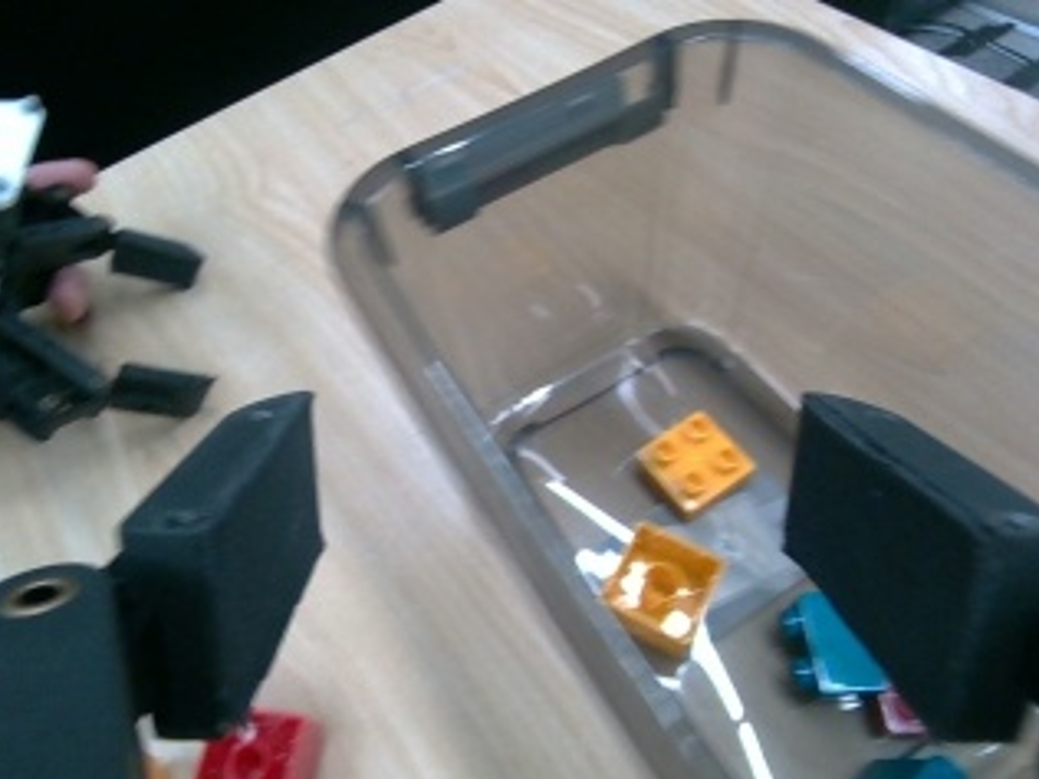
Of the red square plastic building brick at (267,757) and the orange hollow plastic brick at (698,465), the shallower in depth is the red square plastic building brick.
